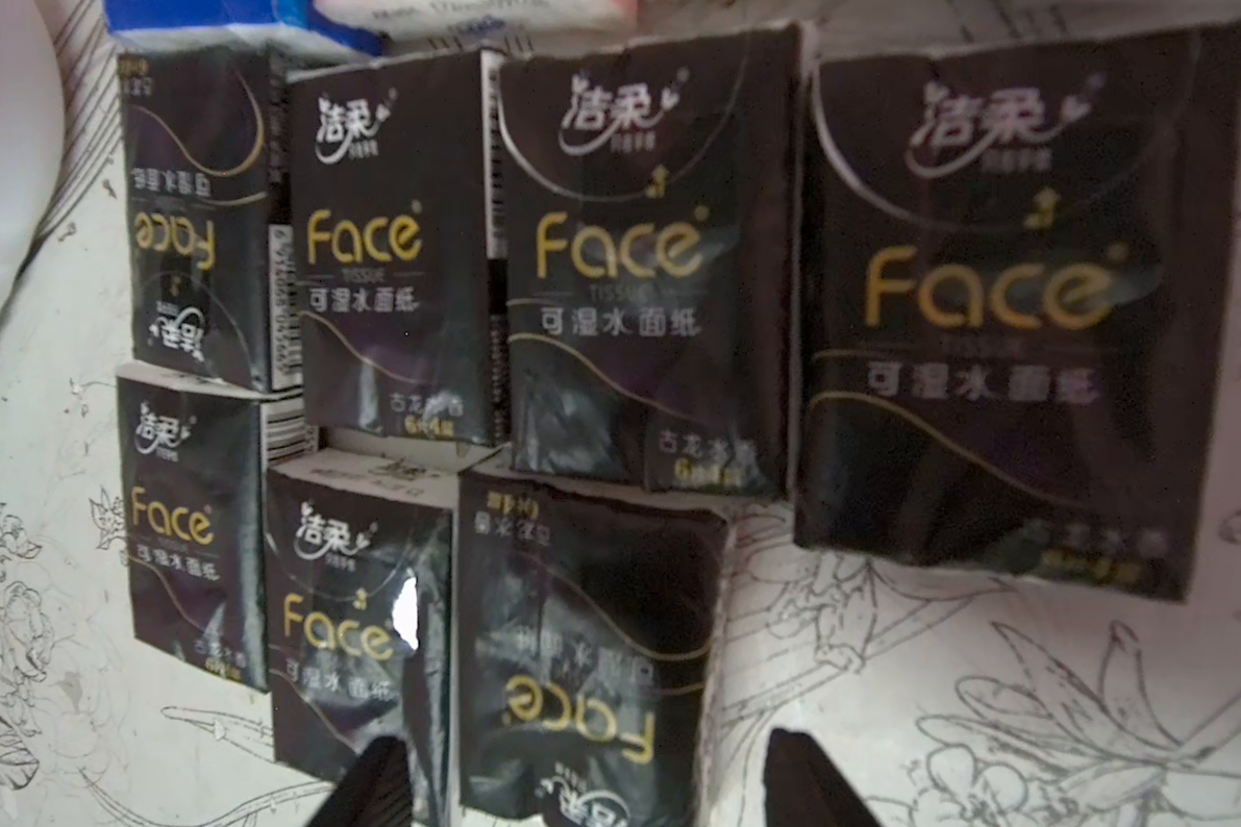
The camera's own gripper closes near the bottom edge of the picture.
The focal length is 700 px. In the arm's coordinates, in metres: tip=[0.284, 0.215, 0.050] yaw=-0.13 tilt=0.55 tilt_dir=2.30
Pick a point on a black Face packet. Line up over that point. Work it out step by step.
Black Face packet: pixel (650, 140)
Where the gripper would land: (641, 706)
Gap right in the image ~ 0.001 m
Gap up in the image ~ 0.081 m
Image right, in the arm's axes = (cos(yaw), sin(yaw)) = (cos(-0.13), sin(-0.13)) = (0.992, -0.130)
Image up, in the arm's axes = (-sin(yaw), cos(yaw)) = (0.130, 0.992)
Move = gap right * image right + gap up * image up = 0.001 * (0.992, -0.130) + 0.081 * (0.130, 0.992) = (0.012, 0.080) m
New position = tip + move = (0.284, 0.215) + (0.012, 0.080) = (0.296, 0.295) m
Distance to move = sqrt(0.012**2 + 0.080**2) = 0.081 m
Lined up before the move (within 0.02 m)? 0.081 >= 0.02, so no
